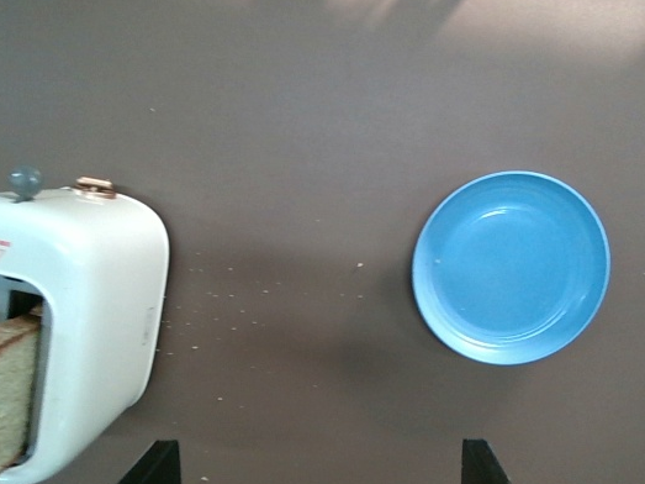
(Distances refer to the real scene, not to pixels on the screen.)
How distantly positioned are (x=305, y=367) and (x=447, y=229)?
21.1 centimetres

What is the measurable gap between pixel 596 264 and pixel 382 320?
22.4cm

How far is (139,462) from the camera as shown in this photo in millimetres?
134

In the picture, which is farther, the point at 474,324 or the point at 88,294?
the point at 474,324

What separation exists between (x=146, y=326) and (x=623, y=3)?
1.830ft

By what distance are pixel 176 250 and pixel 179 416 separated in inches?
7.36

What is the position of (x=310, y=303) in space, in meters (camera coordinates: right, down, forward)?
(-0.012, 0.065, 0.506)

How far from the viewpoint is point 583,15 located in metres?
0.457

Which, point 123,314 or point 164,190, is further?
point 164,190

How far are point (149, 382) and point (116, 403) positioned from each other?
0.275 ft

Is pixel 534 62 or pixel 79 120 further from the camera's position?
pixel 79 120

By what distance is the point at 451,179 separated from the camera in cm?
48.2

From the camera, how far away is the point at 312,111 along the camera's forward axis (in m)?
0.481

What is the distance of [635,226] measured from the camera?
478 mm

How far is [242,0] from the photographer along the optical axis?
47.2 centimetres

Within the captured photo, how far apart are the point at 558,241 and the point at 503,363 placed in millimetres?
138

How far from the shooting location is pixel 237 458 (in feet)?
1.750

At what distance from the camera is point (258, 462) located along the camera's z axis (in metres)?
0.532

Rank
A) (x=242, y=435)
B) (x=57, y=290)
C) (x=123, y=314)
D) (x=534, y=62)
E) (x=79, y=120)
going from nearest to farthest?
(x=57, y=290), (x=123, y=314), (x=534, y=62), (x=79, y=120), (x=242, y=435)

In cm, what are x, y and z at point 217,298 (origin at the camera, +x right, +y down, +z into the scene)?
(-11.0, 6.0, 51.0)

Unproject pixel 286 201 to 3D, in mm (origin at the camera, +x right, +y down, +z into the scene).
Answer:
(-36, -40, 493)

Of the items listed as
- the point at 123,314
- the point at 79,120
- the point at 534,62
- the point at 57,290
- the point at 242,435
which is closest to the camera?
the point at 57,290

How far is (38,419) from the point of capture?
36.4 cm
